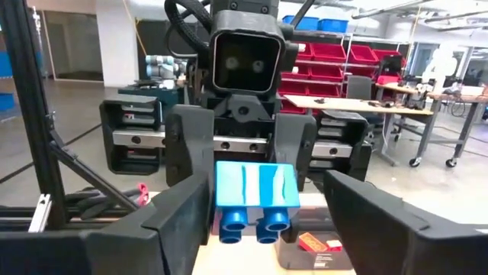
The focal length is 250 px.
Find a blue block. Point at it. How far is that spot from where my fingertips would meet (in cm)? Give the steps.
Where the fingertips would meet: at (269, 181), depth: about 10.9 cm
Blue block: at (256, 189), depth: about 8.9 cm
Forward = object depth - fingertip depth = 8.9 - 10.9 = -2.0 cm
Right of the fingertips: about -0.7 cm
Down from the fingertips: about 0.0 cm
Total distance = sqrt(forward^2 + right^2 + down^2) = sqrt((-2.0)^2 + (-0.7)^2 + 0.0^2) = 2.1 cm
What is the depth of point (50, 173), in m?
0.56
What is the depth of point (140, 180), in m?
2.51
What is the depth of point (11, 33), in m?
0.45
